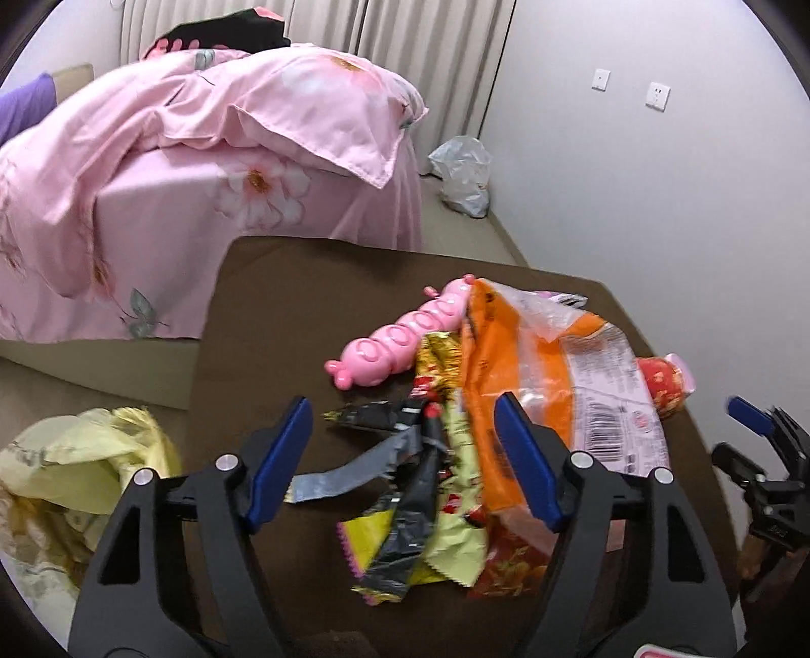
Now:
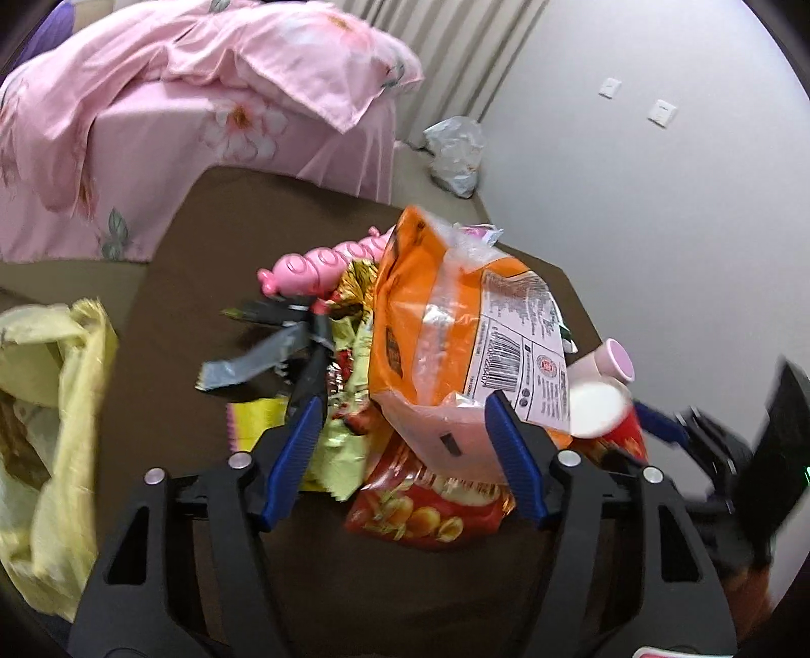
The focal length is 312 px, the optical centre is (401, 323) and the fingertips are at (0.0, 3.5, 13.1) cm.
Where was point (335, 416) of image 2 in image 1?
[447, 508]
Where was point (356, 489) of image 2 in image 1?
[479, 574]
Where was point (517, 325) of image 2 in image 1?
[607, 386]
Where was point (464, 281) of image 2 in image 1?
[545, 350]
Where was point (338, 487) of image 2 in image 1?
[463, 574]
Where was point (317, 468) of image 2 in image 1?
[440, 561]
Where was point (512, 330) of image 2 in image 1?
[605, 394]
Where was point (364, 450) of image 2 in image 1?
[485, 537]
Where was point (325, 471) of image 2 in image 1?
[450, 564]
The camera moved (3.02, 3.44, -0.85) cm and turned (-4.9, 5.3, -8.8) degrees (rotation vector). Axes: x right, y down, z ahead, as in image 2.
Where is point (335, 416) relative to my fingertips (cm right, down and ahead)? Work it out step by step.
In image 1: (447, 508)
Lens distortion: too large to triangulate
Estimated depth ≈ 13.6 cm
Right of the camera ≈ -3.0 cm
Down from the camera ≈ 4.3 cm
From the fingertips = (right, down, depth) - fingertips = (-3.0, 4.3, 13.6) - (0.0, 3.5, 13.1) = (-3.0, 0.8, 0.5) cm
Would closing now pinch that exact spot? maybe
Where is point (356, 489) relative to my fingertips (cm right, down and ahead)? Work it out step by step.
In image 1: (479, 574)
Lens distortion: too large to triangulate
Estimated depth ≈ 13.6 cm
Right of the camera ≈ -2.2 cm
Down from the camera ≈ 8.1 cm
From the fingertips = (right, down, depth) - fingertips = (-2.2, 8.1, 13.6) - (0.0, 3.5, 13.1) = (-2.2, 4.6, 0.5) cm
Would closing now pinch that exact spot? no
